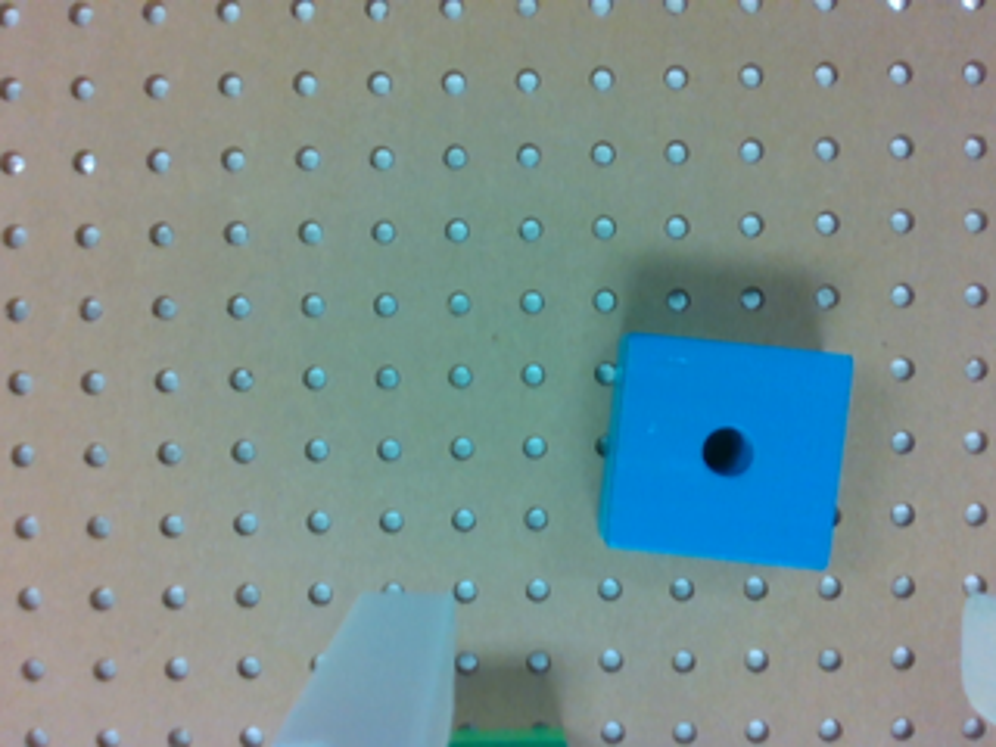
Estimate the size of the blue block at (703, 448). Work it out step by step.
True span ≈ 7.0 cm
Endpoints: (611, 438), (840, 463)
Span in the image = √((840 − 611)² + (463 − 438)²) = 230 px
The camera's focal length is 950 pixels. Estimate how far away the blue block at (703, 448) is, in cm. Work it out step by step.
Distance = focal length × true span / span in the image = 950 × 7.0 / 230 = 28.9 cm
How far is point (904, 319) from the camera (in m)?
0.322
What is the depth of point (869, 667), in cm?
32.8
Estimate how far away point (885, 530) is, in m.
0.325
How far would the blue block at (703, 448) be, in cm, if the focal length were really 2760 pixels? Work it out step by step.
Distance = focal length × true span / span in the image = 2760 × 7.0 / 230 = 84.0 cm
